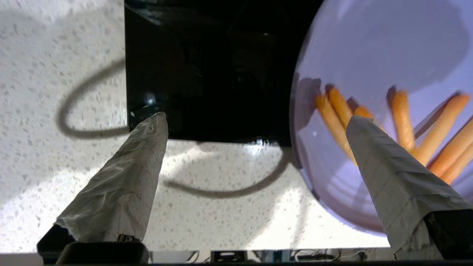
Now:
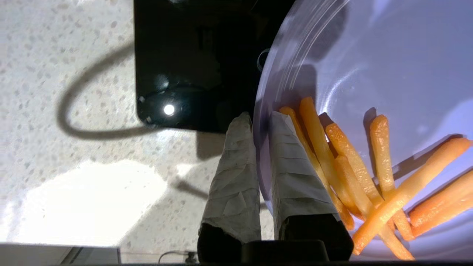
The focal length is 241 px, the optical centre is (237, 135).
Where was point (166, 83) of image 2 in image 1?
[153, 99]
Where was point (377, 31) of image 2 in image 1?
[325, 53]
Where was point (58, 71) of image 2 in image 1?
[57, 91]
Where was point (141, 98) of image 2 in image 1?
[131, 113]
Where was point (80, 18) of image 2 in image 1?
[77, 47]
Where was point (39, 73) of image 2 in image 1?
[40, 93]
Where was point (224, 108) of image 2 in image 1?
[204, 119]
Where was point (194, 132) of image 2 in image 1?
[179, 140]
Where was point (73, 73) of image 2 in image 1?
[71, 93]
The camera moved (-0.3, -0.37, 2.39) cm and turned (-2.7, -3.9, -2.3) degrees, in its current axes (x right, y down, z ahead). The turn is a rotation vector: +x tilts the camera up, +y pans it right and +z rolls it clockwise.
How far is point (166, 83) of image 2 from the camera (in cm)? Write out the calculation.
In image 1: (153, 99)
Lens distortion: small
Without the rotation = (153, 99) rotated by (2.7, 3.9, 2.3) degrees = (172, 85)
Shift in x = 172 - 166 = 6 px, too small to triangulate
Depth ≈ 13.0 cm
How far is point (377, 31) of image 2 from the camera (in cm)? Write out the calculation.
In image 1: (325, 53)
Lens distortion: small
Without the rotation = (325, 53) rotated by (2.7, 3.9, 2.3) degrees = (349, 42)
Shift in x = 349 - 377 = -28 px
Pixels from centre = 349 - 237 = 112 px
Depth = (focal length * move right - pixels from centre * move ahead) / shift = (241 * (-0.3) - 112 * 2.39) / (-28) = (-72.3 - 267.68) / (-28) = -339.98 / (-28) = 12.1 cm
